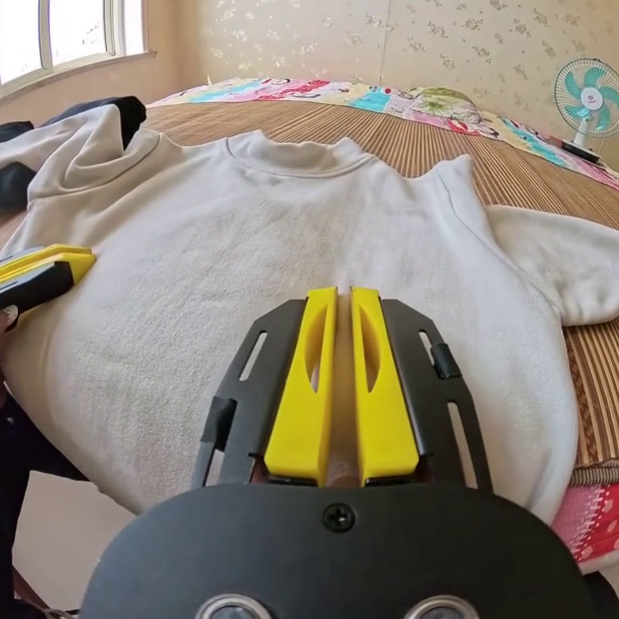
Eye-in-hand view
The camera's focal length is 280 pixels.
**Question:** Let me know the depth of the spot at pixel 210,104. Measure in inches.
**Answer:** Around 30.4 in

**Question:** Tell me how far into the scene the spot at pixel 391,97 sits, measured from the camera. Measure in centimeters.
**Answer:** Around 105.7 cm

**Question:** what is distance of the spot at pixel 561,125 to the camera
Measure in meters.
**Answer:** Around 0.935 m

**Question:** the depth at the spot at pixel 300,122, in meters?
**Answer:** Around 0.548 m

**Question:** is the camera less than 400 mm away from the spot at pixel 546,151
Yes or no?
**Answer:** No

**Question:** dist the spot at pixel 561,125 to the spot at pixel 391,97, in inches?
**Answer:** Around 40.1 in

